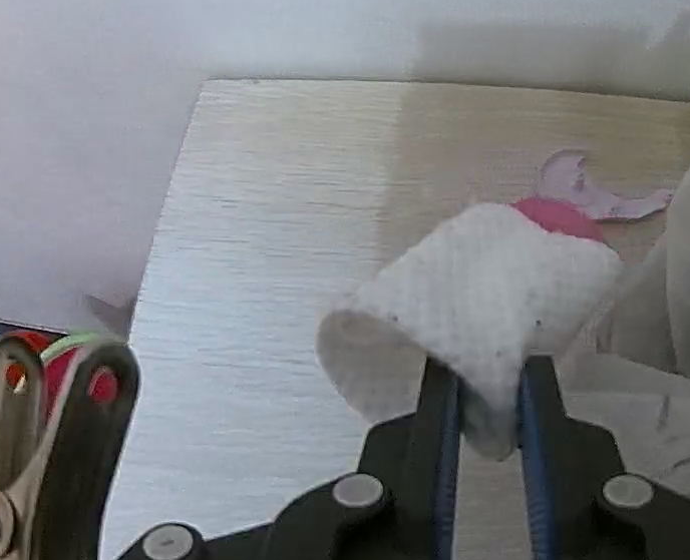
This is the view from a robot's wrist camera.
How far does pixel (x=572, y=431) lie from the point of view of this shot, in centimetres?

9.9 cm from the camera.

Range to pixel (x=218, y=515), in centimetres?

Somewhere near 22.3 cm.

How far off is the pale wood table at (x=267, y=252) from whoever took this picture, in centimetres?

26.3 cm or so.

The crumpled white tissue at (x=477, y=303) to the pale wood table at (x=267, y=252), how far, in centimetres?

13.3 cm

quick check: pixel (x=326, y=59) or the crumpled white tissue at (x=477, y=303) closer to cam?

The crumpled white tissue at (x=477, y=303), by the look of it.

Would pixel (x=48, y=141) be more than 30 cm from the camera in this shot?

Yep.

